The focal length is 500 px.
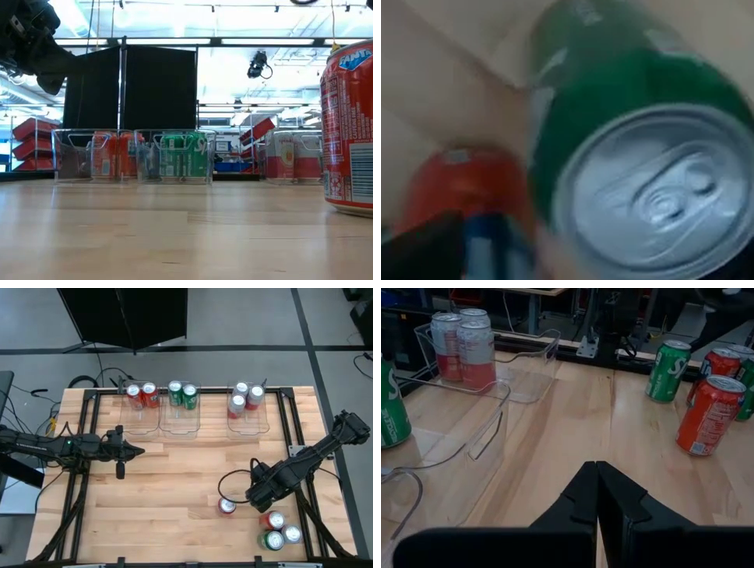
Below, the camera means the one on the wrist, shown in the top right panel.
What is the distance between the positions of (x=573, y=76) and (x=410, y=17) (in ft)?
0.38

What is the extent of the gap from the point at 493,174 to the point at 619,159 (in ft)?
0.40

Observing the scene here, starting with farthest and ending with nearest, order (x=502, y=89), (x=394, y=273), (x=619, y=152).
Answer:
1. (x=502, y=89)
2. (x=619, y=152)
3. (x=394, y=273)

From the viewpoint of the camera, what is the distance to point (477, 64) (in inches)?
8.95

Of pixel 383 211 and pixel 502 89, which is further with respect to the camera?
pixel 383 211

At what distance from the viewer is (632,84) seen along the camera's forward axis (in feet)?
0.38

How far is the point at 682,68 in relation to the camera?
0.12 meters

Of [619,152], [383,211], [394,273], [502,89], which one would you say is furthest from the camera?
[383,211]

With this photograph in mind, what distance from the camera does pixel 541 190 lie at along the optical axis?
0.12 m

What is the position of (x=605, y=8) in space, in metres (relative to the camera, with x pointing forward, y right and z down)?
(0.177, 0.014, -0.047)

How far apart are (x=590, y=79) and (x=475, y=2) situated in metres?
0.11

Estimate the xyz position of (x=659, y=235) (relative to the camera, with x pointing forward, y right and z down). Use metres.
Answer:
(0.125, 0.023, 0.024)

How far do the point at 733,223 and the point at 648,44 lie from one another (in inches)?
2.00

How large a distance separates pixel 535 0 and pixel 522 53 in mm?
24

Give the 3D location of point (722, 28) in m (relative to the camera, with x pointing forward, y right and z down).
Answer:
(0.231, 0.072, -0.052)

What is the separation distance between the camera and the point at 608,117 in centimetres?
11.0

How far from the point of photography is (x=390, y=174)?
0.25 metres

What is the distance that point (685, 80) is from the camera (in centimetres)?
11.4

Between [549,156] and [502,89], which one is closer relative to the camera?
[549,156]

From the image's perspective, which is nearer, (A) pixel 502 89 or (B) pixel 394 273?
(B) pixel 394 273

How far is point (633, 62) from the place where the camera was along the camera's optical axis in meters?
0.12

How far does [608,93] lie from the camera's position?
0.12 m
